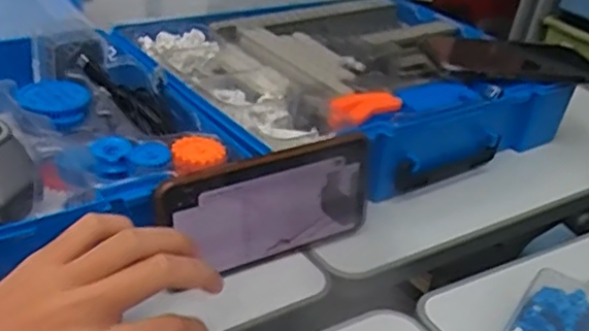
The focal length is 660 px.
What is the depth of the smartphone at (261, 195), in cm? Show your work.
Opposite edges: (157, 222), (366, 164)
Real span across the view ≈ 14.6 cm
Apparent span = √((366 − 157)² + (222 − 164)²) = 217 px
Distance from the camera = focal length × real span / apparent span = 660 × 14.6 / 217 = 44.4 cm
